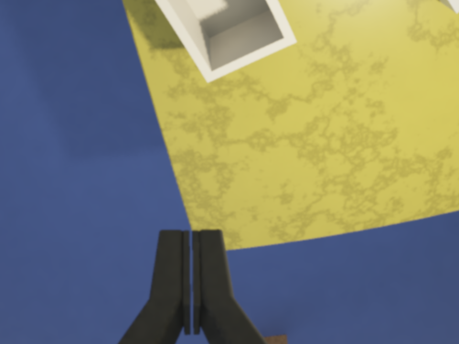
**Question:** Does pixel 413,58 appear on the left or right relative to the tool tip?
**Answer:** Confirmed: right.

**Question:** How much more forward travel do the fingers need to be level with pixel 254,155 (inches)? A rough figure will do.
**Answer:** It's 11 in.

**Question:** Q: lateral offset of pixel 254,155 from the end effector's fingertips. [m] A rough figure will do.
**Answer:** Roughly 0.08 m right for pixel 254,155.

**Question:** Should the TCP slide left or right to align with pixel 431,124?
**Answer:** Right for pixel 431,124.

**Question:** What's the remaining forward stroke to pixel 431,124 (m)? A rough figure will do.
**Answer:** Around 0.26 m to go.

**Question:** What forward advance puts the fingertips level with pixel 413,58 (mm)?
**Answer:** About 262 mm along the axis.

